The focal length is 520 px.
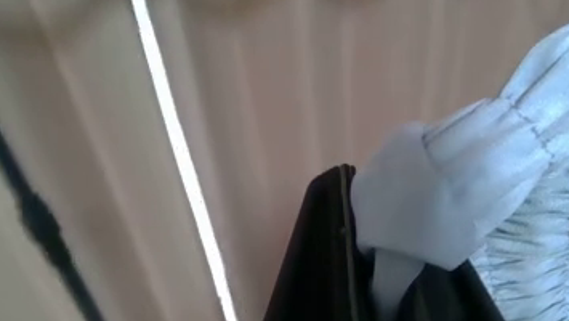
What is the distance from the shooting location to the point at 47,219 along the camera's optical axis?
1.906 ft

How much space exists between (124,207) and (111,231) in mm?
54

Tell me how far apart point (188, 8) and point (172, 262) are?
40.3 centimetres

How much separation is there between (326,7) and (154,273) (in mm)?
489

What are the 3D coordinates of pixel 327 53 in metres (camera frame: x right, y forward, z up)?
(0.057, 0.689, 0.137)

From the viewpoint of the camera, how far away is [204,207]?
785 millimetres

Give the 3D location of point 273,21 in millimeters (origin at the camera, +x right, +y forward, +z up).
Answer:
(-12, 641, 163)

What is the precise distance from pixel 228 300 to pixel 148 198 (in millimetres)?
274

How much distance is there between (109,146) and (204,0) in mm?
219

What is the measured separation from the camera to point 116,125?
668mm

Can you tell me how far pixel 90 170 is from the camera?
707 mm

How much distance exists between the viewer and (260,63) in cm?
67.3

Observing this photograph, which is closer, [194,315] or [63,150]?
[63,150]

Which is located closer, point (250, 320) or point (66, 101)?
point (66, 101)

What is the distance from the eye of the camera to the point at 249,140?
737 mm

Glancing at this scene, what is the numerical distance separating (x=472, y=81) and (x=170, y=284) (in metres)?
0.574

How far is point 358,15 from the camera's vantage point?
0.664 m

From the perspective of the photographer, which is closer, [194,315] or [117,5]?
[117,5]

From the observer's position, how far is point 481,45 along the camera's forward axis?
2.414 feet

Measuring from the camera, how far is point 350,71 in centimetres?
71.1

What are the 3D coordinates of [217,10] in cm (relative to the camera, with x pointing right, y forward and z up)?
(-7.6, 63.0, 17.2)
